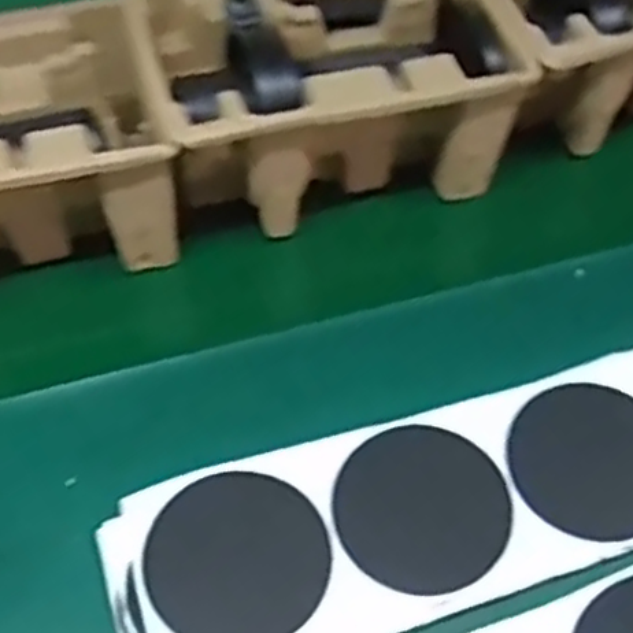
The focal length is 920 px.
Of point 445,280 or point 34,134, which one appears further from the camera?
point 445,280

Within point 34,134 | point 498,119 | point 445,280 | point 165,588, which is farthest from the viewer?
point 445,280

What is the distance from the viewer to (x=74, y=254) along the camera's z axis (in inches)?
24.58

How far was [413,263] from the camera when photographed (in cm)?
66.5

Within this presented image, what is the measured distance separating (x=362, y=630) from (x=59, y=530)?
0.563 feet

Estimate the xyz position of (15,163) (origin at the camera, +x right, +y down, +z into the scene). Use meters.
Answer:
(-0.163, -0.082, 0.516)

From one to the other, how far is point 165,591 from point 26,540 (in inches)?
3.56

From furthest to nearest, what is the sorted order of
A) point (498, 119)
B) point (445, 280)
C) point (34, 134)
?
point (445, 280) → point (498, 119) → point (34, 134)

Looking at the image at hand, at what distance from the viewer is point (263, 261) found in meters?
0.64

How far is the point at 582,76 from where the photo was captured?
610 mm

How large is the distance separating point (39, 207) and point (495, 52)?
299 mm

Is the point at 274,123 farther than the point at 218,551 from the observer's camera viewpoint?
Yes

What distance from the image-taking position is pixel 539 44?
590 millimetres

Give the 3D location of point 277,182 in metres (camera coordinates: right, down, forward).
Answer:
(-0.024, -0.082, 0.580)

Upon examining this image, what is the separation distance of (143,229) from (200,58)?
12.4 cm

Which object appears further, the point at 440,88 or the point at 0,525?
the point at 440,88

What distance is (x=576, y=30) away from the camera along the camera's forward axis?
23.39 inches

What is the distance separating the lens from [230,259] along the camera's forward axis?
64.0 cm

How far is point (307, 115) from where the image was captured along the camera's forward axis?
533 mm

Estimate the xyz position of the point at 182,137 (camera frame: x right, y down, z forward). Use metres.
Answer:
(-0.074, -0.098, 0.525)

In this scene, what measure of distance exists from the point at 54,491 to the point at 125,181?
7.02 inches

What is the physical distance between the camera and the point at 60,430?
1.682 feet

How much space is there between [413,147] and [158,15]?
0.595ft
